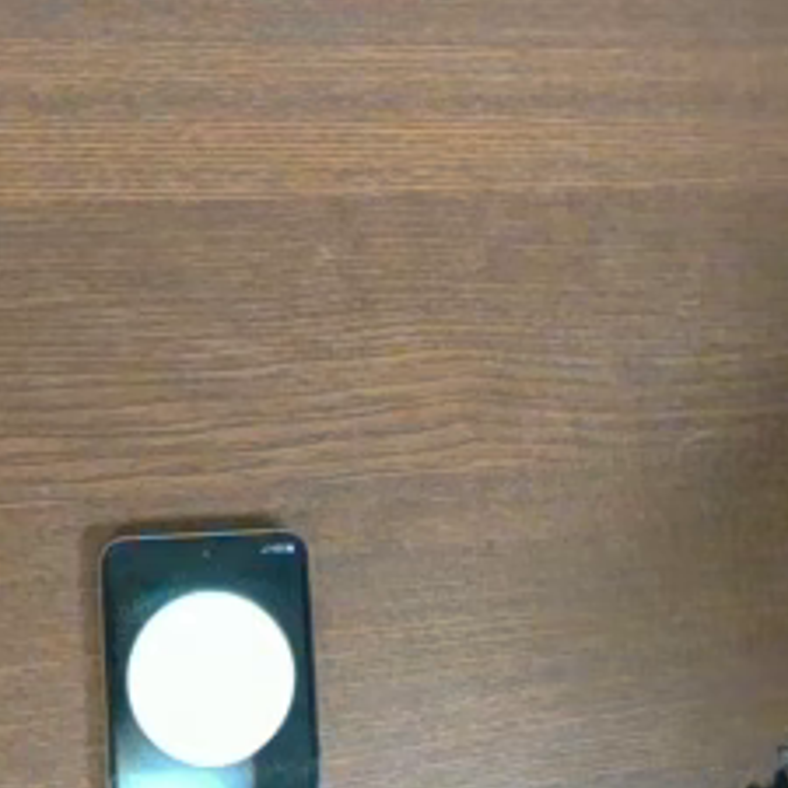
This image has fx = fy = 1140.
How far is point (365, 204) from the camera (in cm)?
42.8
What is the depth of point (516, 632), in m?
0.412
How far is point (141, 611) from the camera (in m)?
0.380
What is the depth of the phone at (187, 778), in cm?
38.2
